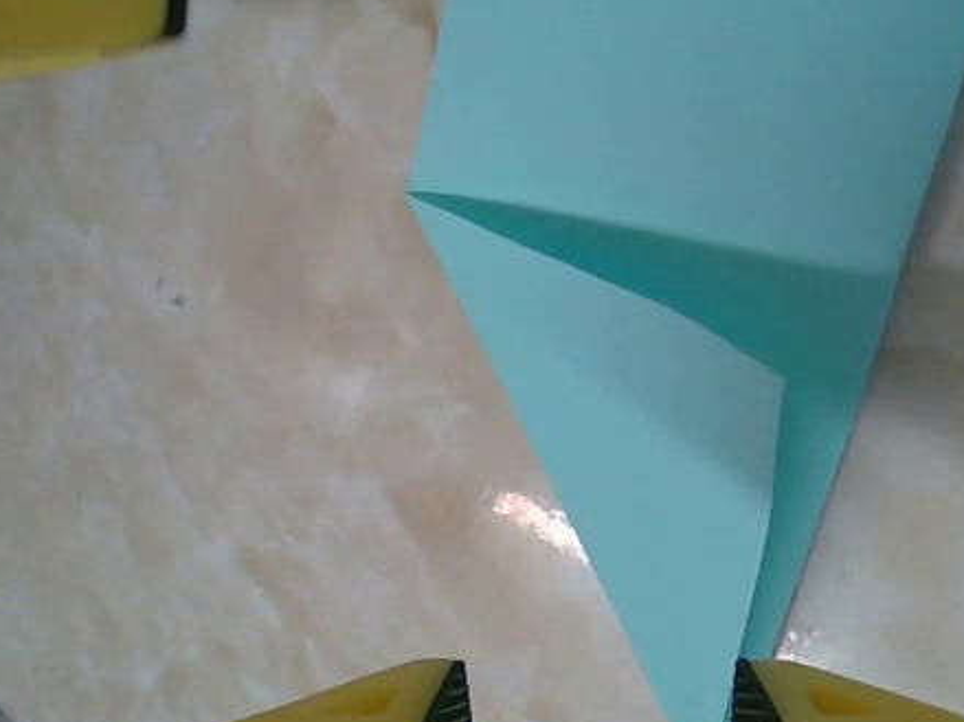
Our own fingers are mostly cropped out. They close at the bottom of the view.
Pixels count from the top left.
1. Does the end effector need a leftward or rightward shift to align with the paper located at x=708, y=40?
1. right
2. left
1
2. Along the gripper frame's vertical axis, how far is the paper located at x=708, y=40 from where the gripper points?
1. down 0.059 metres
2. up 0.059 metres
2
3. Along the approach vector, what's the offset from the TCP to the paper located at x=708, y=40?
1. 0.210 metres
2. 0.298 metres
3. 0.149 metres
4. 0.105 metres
4
